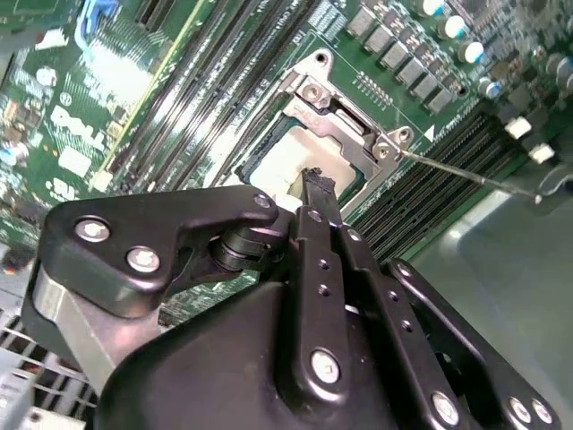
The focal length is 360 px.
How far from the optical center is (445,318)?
107 mm

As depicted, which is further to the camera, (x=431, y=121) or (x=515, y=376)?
(x=431, y=121)

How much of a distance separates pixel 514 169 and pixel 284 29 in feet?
0.464

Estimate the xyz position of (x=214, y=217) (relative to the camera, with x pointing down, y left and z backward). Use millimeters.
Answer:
(1, 19, -97)

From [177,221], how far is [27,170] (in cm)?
14.5

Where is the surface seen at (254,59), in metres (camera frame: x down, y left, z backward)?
(-0.067, 0.014, -0.156)

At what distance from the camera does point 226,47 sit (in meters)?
0.153

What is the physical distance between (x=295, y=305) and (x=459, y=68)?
0.475ft

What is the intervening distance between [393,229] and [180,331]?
0.528 ft

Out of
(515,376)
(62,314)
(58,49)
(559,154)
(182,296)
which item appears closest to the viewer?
(62,314)

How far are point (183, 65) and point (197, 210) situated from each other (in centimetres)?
8.9

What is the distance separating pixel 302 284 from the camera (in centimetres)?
8.3

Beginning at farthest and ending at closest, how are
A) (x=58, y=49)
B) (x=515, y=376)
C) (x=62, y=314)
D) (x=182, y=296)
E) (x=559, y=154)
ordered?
(x=182, y=296)
(x=559, y=154)
(x=58, y=49)
(x=515, y=376)
(x=62, y=314)

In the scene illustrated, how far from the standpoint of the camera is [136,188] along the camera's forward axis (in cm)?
18.4

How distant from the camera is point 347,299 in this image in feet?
0.352

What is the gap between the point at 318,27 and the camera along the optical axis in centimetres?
15.2

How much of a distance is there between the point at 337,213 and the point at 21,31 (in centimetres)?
12.7

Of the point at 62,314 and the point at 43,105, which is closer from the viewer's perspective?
the point at 62,314

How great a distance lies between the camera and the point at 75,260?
66mm

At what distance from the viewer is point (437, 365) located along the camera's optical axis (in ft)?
0.259

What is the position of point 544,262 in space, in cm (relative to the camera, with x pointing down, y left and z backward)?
(2.2, -11.7, -15.8)

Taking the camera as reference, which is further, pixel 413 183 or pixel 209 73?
pixel 413 183

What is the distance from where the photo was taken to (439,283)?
19.6 centimetres
